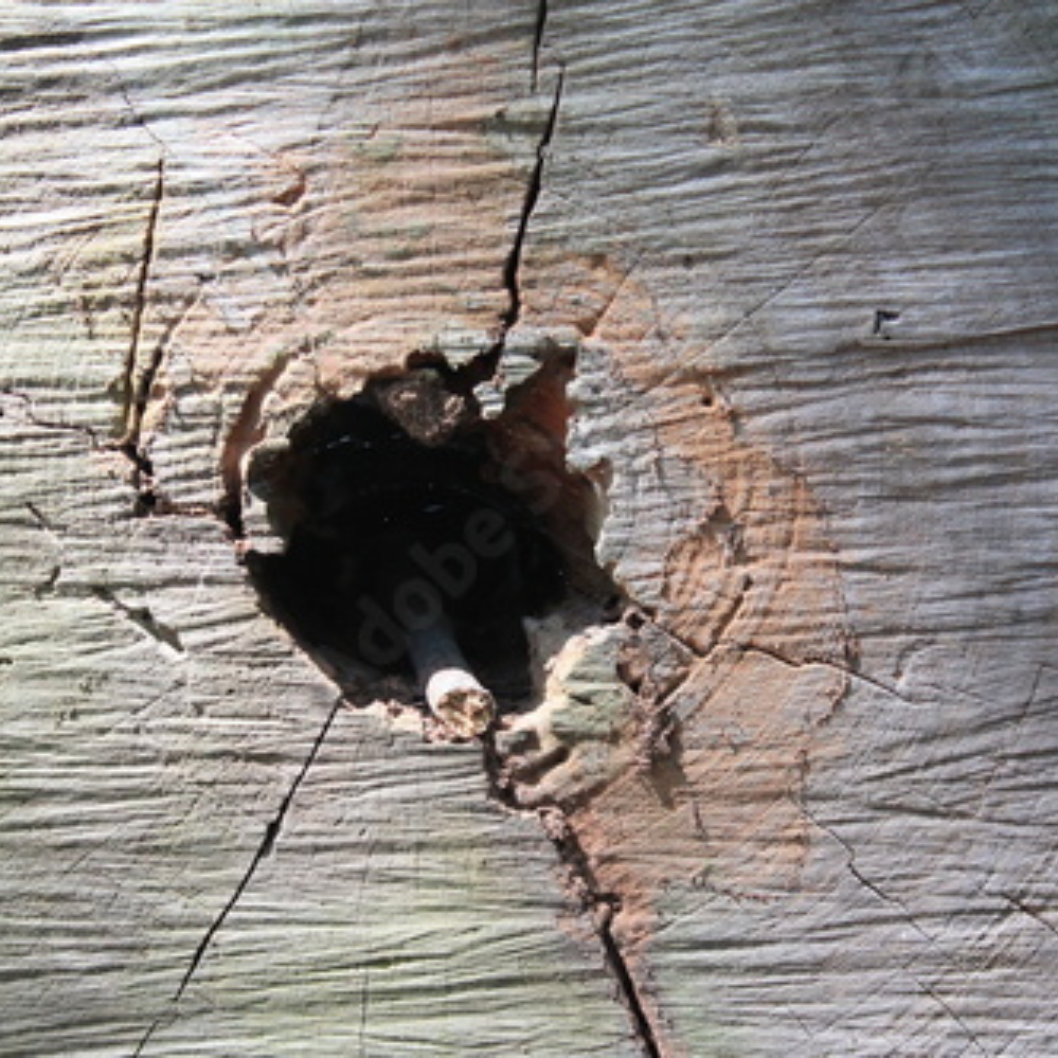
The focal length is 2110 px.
The span of the branching crack at 150,370 along its longest direction is 5.0 centimeters.
The depth of the branching crack at 150,370 is 29.8 centimeters.
